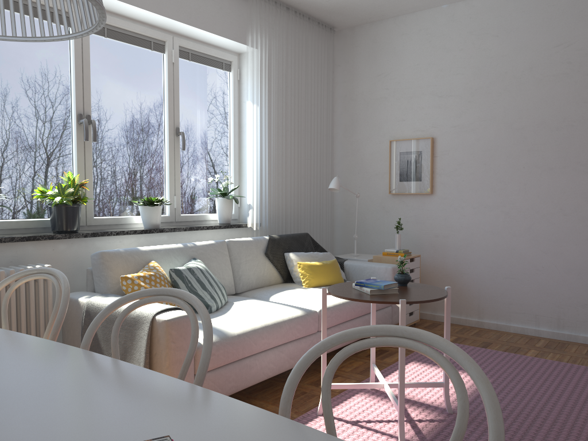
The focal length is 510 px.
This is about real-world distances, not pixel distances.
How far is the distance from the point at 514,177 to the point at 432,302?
1.37m

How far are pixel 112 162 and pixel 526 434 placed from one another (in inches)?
121

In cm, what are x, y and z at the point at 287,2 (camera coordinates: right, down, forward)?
(-5, -204, 456)

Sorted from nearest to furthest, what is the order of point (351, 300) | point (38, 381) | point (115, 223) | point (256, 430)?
point (256, 430) → point (38, 381) → point (351, 300) → point (115, 223)

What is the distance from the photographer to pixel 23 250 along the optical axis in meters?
2.92

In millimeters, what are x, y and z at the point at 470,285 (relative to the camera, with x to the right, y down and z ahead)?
(1596, 504, 4603)

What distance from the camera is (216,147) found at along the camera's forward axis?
443 centimetres

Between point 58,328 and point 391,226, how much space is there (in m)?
3.94

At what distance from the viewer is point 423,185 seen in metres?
4.79

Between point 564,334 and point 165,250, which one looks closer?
point 165,250

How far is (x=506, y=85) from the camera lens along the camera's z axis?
4.34 metres

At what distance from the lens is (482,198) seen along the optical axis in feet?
14.8

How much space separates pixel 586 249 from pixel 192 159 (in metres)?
3.25

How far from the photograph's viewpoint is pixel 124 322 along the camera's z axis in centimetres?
251

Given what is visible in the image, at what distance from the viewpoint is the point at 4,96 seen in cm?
305

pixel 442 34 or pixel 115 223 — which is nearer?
pixel 115 223

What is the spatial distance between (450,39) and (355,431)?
3.62m

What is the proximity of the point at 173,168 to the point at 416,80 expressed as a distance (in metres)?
2.45

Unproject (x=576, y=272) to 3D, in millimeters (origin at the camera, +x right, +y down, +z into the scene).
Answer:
(2266, 345, 4080)

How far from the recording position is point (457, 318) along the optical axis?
15.3 feet

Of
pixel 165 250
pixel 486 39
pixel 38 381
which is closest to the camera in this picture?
pixel 38 381

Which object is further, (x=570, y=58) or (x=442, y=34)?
(x=442, y=34)

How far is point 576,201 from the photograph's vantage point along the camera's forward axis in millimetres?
4056
